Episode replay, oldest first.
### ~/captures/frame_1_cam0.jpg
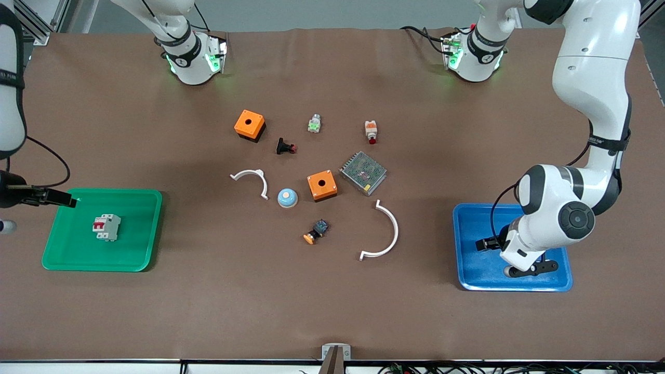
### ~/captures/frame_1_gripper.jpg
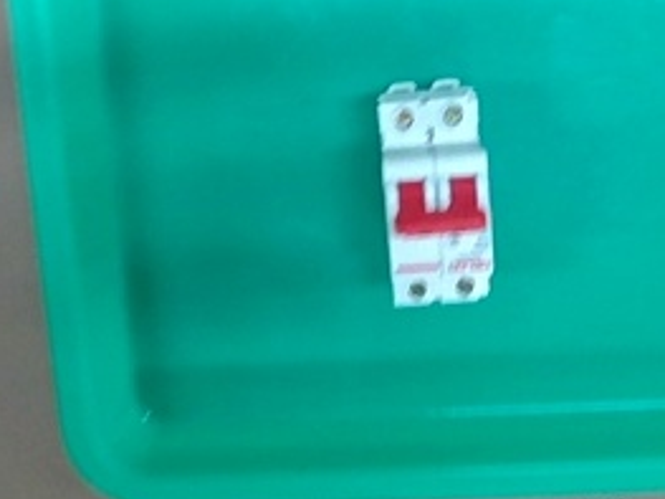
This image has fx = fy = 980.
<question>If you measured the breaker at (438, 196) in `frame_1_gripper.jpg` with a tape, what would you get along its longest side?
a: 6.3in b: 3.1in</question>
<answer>b</answer>
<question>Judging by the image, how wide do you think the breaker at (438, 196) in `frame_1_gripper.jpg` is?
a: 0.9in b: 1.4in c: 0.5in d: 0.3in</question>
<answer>b</answer>
